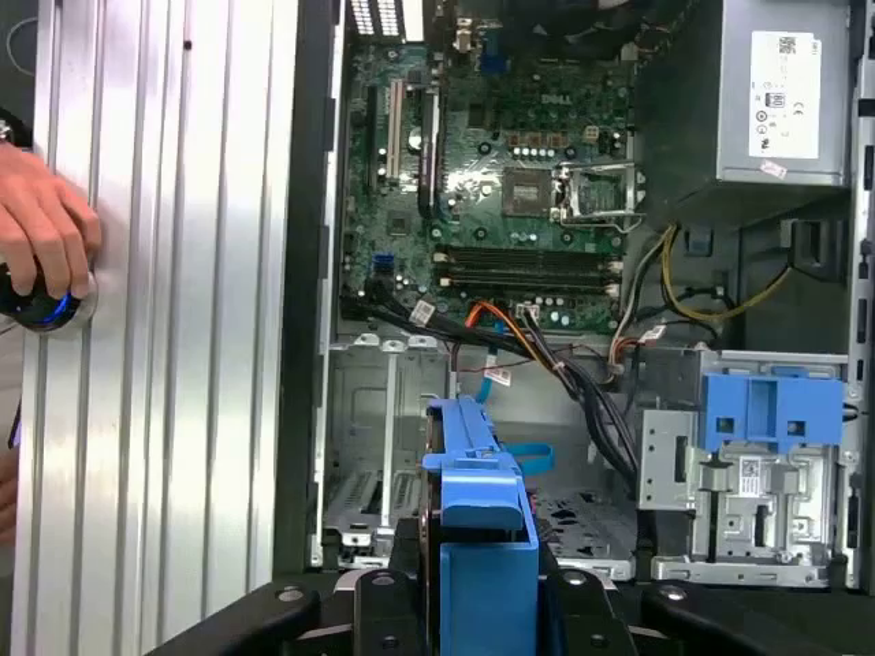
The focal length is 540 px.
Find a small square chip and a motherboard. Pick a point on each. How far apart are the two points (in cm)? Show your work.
Small square chip: pixel (527, 187), depth ≈ 47.0 cm
Motherboard: pixel (490, 171), depth ≈ 47.2 cm
Difference across the image ≈ 3.5 cm
Depth difference = 47.2 - 47.0 = 0.2 cm
Total distance = √(difference across the image² + depth difference²) = √(3.5² + 0.2²) = 3.5 cm
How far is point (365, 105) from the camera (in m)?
0.465
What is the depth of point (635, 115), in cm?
47.6
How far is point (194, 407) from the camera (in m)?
0.488
